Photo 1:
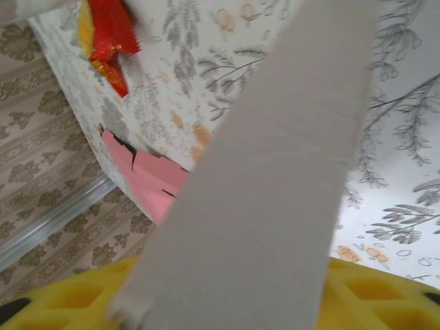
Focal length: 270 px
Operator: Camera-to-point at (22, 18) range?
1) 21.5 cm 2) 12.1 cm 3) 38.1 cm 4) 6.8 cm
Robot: 1
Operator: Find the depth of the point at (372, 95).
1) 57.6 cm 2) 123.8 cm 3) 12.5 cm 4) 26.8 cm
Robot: 3
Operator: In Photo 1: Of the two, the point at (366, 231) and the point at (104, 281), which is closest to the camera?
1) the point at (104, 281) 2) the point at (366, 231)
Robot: 1
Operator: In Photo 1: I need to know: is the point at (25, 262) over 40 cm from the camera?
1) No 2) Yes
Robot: 2
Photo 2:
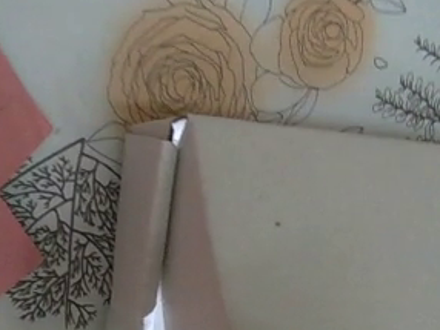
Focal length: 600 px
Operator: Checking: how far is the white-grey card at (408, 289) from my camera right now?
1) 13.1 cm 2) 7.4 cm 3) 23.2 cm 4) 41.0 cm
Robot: 1
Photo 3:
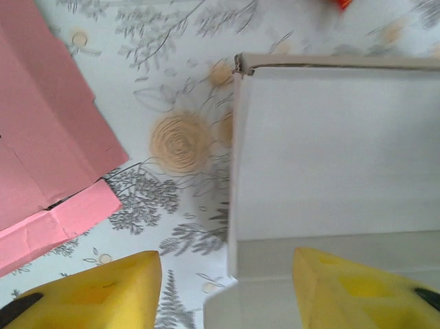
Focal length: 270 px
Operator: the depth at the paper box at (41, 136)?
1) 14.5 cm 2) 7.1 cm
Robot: 1
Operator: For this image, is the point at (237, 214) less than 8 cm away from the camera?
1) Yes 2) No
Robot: 2
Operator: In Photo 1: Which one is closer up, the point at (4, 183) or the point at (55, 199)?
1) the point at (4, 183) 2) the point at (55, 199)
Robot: 1
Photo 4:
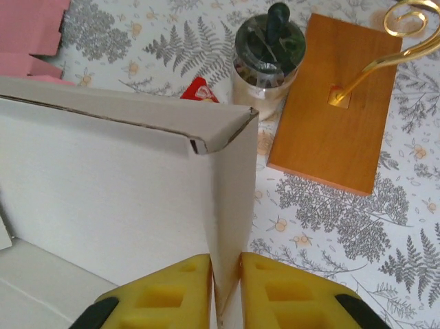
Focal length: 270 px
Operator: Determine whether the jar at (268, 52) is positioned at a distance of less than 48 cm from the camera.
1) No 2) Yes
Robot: 2
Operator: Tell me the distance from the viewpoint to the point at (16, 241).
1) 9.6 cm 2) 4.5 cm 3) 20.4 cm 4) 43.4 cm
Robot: 3
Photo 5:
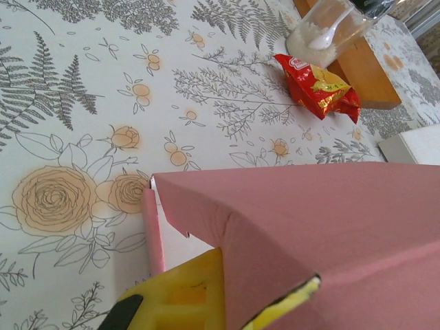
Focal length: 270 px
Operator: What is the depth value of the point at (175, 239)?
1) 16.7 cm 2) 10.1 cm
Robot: 1
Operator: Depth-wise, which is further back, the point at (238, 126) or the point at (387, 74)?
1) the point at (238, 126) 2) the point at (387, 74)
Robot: 2
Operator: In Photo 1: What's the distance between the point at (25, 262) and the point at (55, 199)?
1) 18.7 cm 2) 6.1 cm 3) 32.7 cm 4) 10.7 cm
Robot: 1
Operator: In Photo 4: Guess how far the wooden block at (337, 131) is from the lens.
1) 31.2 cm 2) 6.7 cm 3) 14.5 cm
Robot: 1
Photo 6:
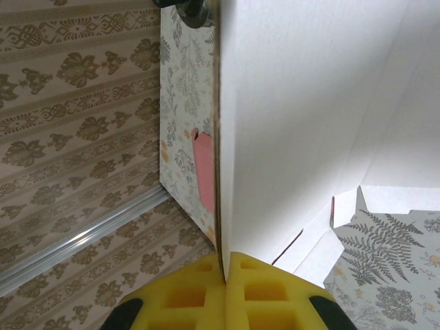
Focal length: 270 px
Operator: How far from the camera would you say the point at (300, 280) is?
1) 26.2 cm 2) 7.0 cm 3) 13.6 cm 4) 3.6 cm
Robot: 2
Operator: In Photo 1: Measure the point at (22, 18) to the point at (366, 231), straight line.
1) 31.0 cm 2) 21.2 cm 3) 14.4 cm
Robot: 1
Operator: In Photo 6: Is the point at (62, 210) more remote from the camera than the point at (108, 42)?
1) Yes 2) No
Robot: 1
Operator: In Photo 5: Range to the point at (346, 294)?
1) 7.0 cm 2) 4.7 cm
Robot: 2
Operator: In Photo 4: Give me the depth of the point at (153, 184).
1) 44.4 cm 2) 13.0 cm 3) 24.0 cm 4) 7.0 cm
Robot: 2
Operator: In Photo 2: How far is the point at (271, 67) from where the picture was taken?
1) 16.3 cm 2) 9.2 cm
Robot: 1
